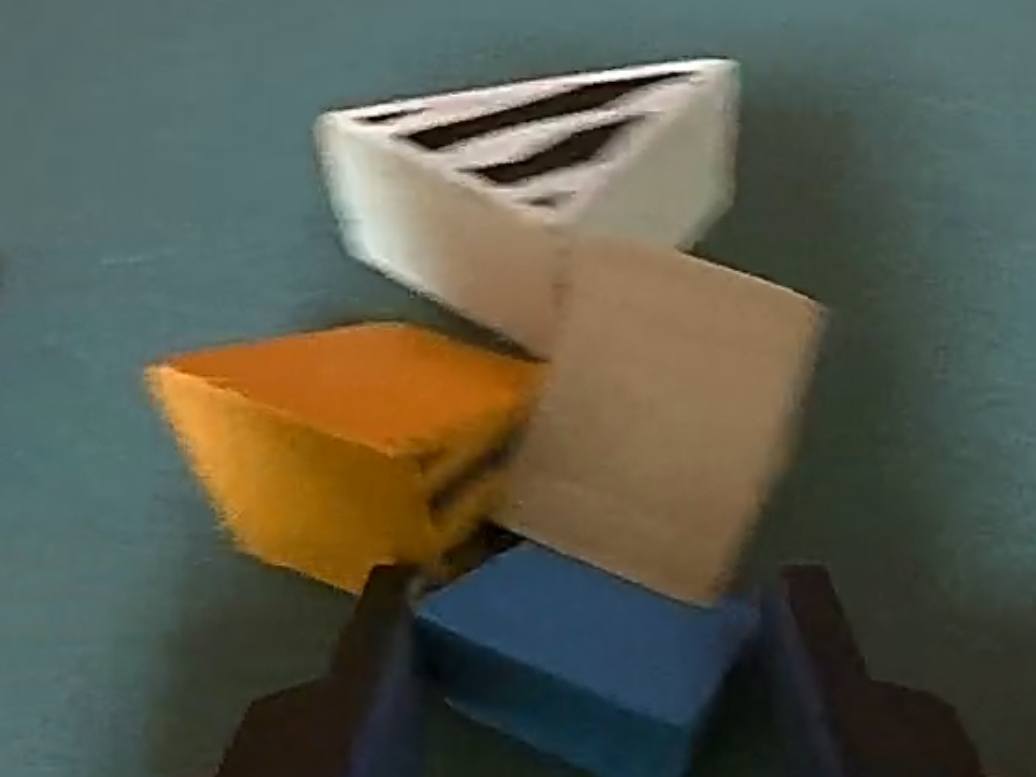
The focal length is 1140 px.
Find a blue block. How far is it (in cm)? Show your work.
Position in the image: (564, 657)
Edges: (442, 589), (712, 705)
Apparent size = sqrt((712 - 442)**2 + (705 - 589)**2) = 294 px
Real size ~ 3.0 cm
Depth = focal length * real size / apparent size = 1140 * 3.0 / 294 = 11.6 cm
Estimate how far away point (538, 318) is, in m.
0.152
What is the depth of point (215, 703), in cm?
12.9
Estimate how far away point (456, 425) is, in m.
0.122
